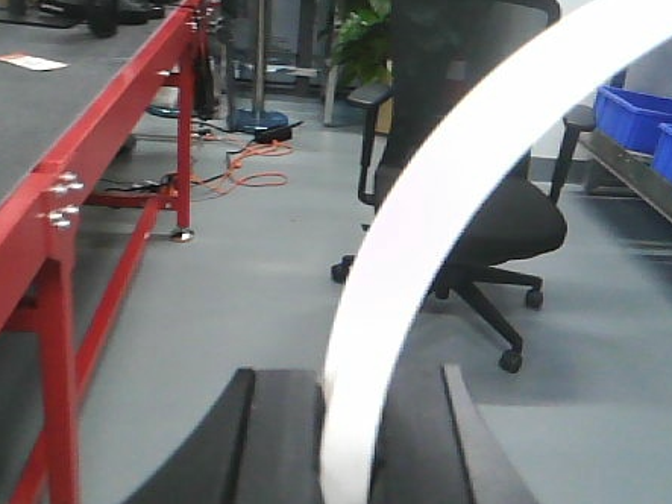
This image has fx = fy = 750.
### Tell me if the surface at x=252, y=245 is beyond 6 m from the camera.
No

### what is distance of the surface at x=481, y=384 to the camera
1.97 m

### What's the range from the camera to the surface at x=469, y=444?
0.09 m

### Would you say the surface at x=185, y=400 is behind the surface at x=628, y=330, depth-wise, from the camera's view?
No

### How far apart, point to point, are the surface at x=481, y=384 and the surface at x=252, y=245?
0.95 m

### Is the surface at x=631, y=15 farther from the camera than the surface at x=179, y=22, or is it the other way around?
The surface at x=179, y=22

